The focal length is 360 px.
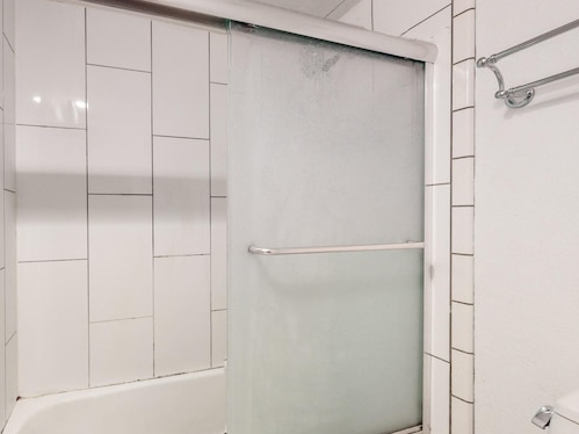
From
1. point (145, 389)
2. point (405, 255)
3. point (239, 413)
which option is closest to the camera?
point (239, 413)

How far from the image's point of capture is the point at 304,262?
0.99m

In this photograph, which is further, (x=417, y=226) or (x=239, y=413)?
(x=417, y=226)

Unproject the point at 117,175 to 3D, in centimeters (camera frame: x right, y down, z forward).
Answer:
(-73, -17, 147)

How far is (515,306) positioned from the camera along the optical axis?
0.94 metres

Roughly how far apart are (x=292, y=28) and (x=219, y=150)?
33.8 inches

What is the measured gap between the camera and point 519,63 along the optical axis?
931mm

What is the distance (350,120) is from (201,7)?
1.62 ft

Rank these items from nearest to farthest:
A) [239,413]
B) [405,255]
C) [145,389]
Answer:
[239,413] < [405,255] < [145,389]

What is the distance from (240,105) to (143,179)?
0.83 m

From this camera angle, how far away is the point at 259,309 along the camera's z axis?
92cm

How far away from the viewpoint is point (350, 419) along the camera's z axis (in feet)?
3.53

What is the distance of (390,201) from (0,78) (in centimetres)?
134

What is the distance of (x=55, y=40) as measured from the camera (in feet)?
4.47

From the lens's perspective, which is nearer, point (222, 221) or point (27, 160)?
point (27, 160)

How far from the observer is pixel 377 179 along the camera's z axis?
111cm

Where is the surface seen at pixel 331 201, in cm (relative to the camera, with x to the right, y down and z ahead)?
(11, -4, 103)

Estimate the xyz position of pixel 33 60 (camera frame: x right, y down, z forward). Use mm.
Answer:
(-995, -605, 1329)

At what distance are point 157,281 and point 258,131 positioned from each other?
0.96m

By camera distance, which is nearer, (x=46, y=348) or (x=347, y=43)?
(x=347, y=43)

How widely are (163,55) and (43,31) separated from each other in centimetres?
46

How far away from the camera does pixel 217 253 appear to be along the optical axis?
169 cm

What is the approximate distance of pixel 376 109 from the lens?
3.65 ft
